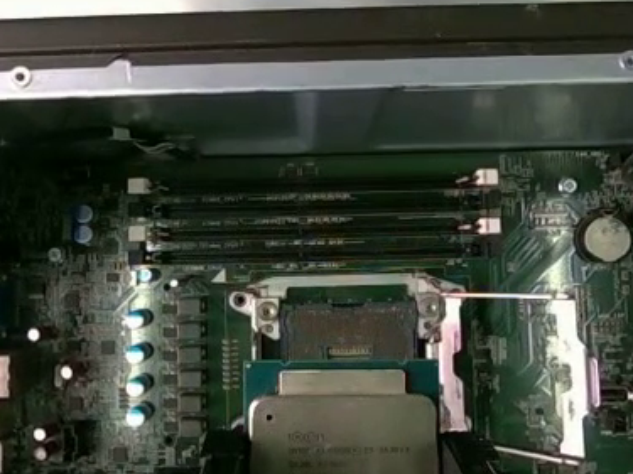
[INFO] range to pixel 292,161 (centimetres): 29.8
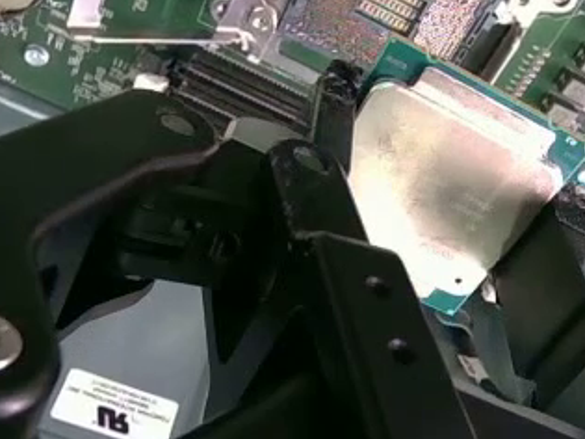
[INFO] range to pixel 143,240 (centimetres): 10.6
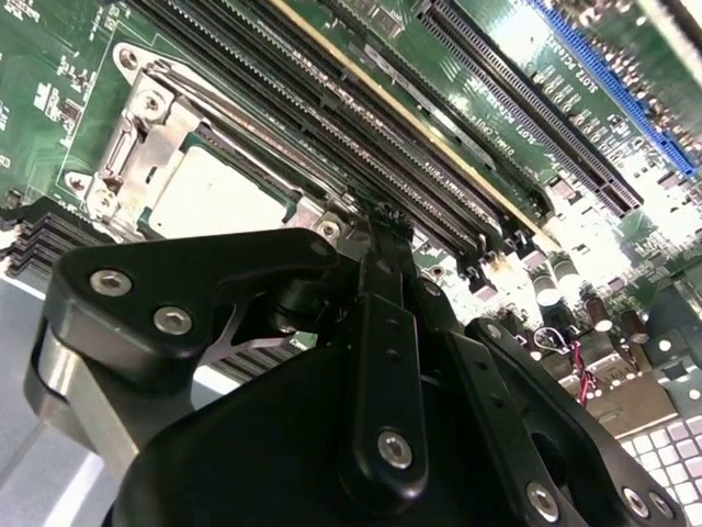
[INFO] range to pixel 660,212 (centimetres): 14.3
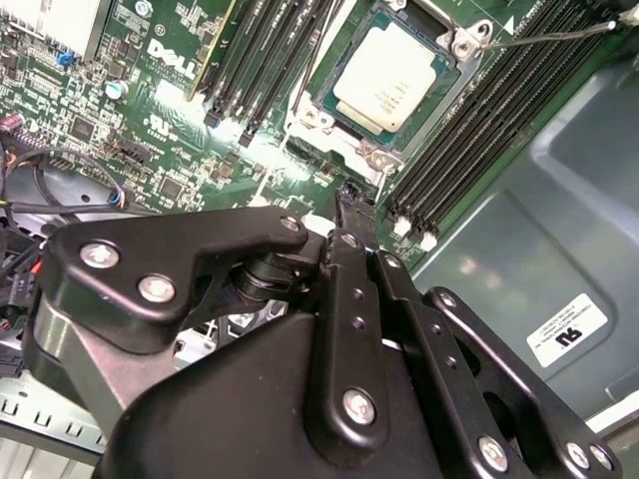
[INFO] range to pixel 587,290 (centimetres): 15.3
